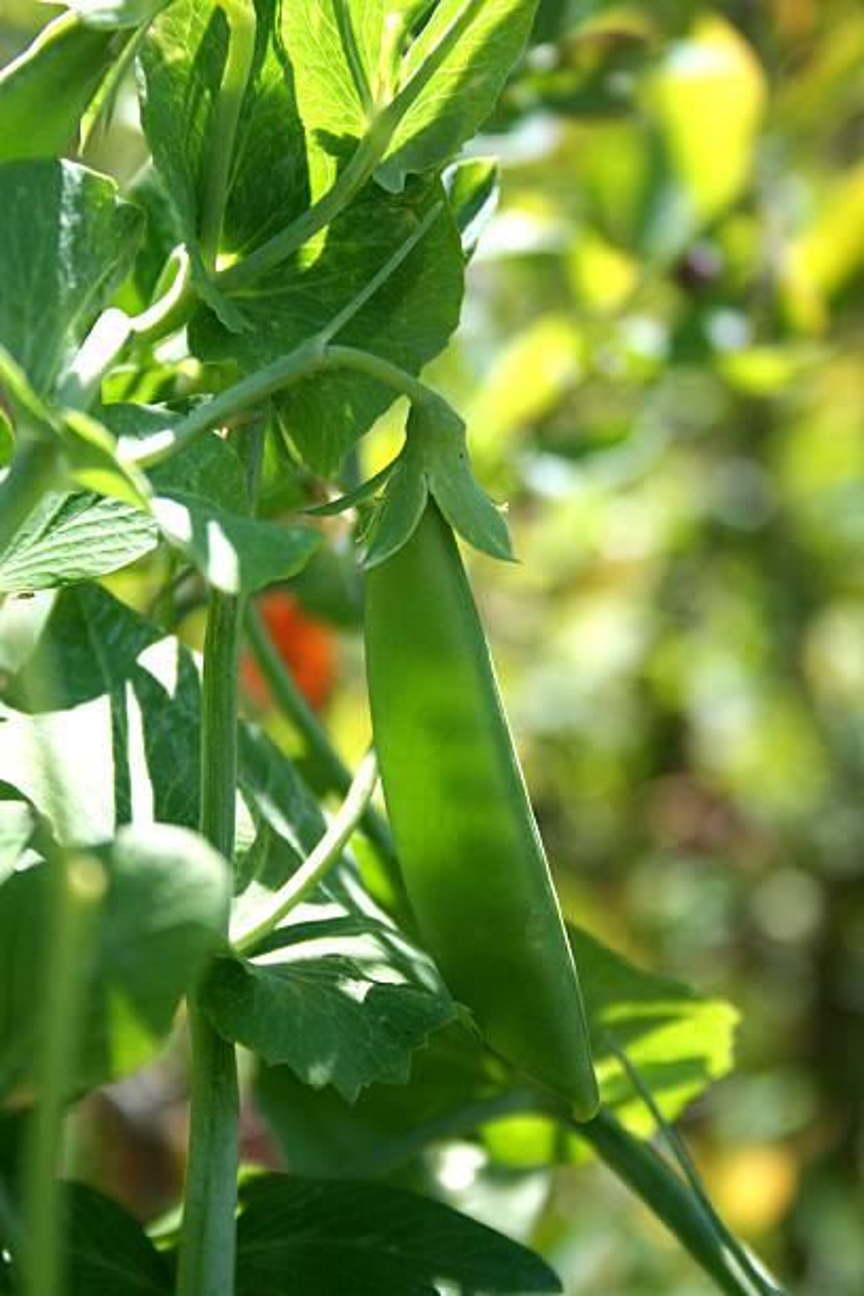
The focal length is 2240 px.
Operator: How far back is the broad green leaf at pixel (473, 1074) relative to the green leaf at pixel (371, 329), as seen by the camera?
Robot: 0.081 metres
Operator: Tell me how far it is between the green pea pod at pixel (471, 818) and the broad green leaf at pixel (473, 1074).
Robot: 0.104 metres
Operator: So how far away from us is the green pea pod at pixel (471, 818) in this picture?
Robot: 0.265 metres
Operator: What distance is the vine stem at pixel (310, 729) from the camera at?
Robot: 0.347 metres
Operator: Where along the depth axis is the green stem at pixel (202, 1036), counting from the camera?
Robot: 0.260 metres
